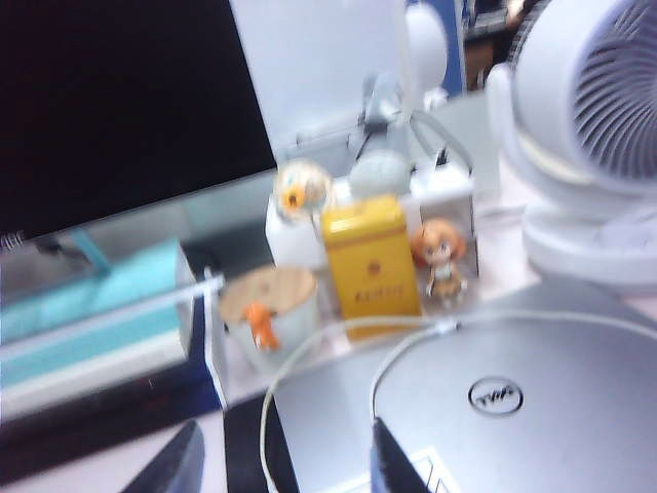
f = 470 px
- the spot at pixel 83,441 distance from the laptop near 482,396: 36.0 centimetres
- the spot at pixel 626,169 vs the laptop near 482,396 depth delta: 8.1 centimetres
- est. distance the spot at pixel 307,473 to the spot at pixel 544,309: 26.6 centimetres
